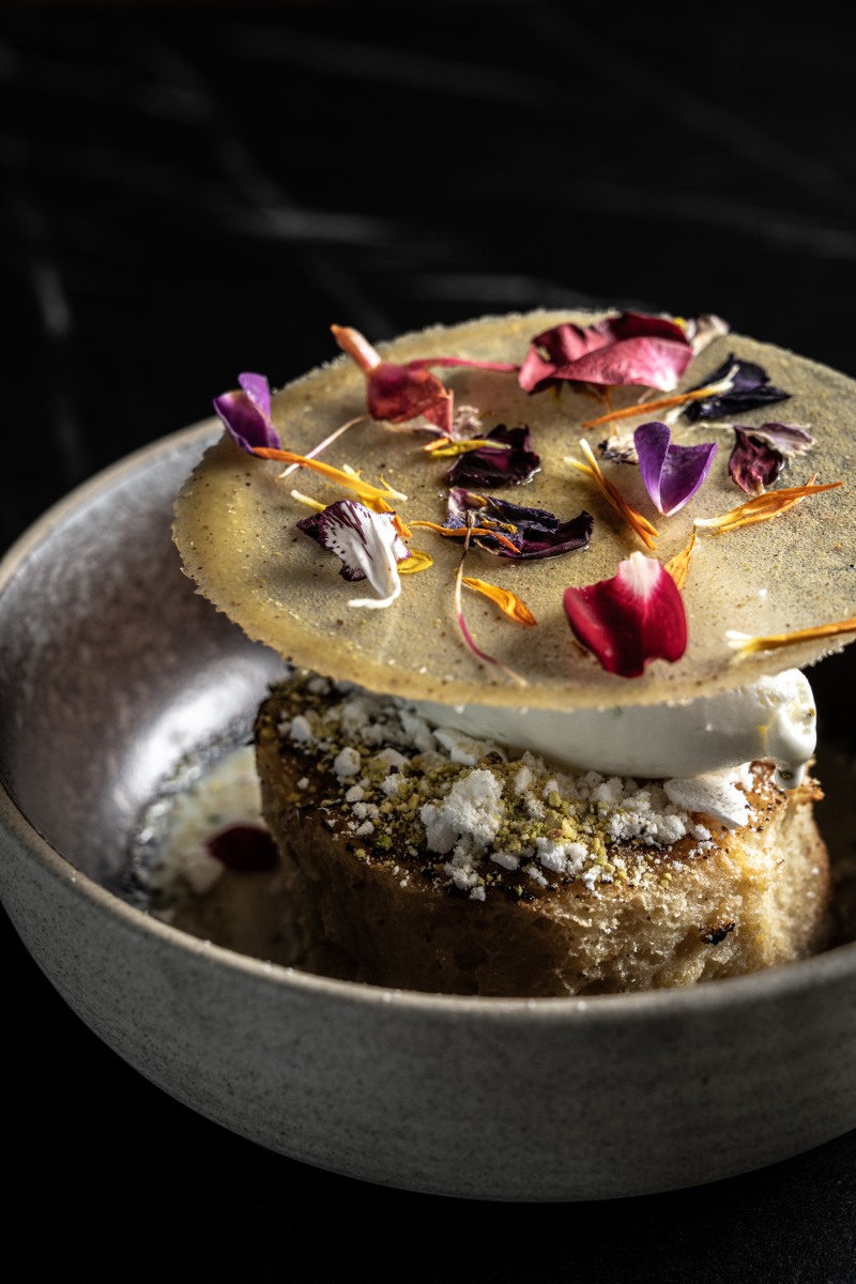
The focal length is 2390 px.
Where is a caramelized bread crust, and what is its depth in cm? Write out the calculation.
Location: (529, 899)
Edges: (271, 829), (825, 930)
Apparent size = √((825 − 271)² + (930 − 829)²) = 563 px
Real size ≈ 6.9 cm
Depth = focal length × real size ÷ apparent size = 2390 × 6.9 ÷ 563 = 29.3 cm
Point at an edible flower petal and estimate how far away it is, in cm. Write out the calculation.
Location: (609, 353)
Edges: (523, 361), (690, 347)
Apparent size = √((690 − 523)² + (361 − 347)²) = 168 px
Real size ≈ 2.2 cm
Depth = focal length × real size ÷ apparent size = 2390 × 2.2 ÷ 168 = 31.3 cm
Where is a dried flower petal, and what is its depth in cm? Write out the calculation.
Location: (406, 383)
Edges: (333, 334), (453, 399)
Apparent size = √((453 − 333)² + (399 − 334)²) = 136 px
Real size ≈ 1.8 cm
Depth = focal length × real size ÷ apparent size = 2390 × 1.8 ÷ 136 = 31.6 cm
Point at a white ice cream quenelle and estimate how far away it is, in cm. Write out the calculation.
Location: (658, 731)
Edges: (416, 712), (812, 731)
Apparent size = √((812 − 416)² + (731 − 712)²) = 396 px
Real size ≈ 4.7 cm
Depth = focal length × real size ÷ apparent size = 2390 × 4.7 ÷ 396 = 28.4 cm
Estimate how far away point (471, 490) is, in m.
0.294
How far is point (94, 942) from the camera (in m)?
0.269
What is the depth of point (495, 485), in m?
0.295
